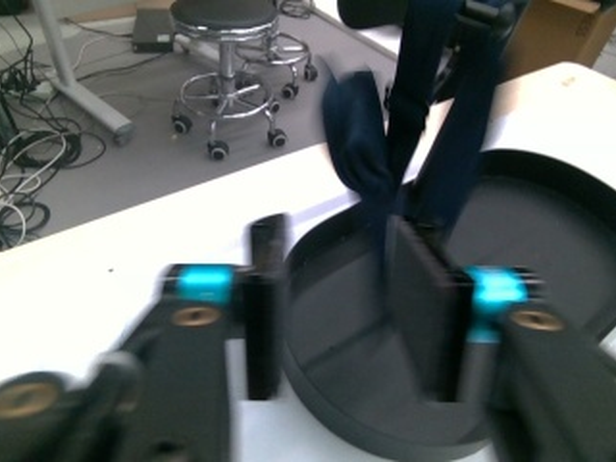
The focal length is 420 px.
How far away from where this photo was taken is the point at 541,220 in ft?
1.130

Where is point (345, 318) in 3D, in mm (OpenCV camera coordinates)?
(23, 54, 261)

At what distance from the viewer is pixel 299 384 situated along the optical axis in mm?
213

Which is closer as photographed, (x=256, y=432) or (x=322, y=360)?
(x=256, y=432)

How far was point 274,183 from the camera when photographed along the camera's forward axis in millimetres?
370

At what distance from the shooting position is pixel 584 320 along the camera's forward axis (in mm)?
278

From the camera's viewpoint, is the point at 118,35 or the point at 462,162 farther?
the point at 118,35

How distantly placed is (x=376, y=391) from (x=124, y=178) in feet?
4.147

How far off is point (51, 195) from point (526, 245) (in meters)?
1.295

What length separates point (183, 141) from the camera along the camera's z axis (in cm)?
146.3

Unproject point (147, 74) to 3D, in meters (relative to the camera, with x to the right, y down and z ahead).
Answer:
(-0.690, -0.673, 1.769)

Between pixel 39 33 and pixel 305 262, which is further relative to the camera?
pixel 39 33

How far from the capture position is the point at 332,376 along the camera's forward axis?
233 millimetres

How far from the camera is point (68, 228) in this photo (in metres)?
1.139

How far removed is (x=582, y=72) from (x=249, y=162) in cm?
99.8

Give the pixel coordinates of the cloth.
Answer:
[368,145]

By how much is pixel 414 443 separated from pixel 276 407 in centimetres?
7.2

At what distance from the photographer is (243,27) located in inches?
45.17
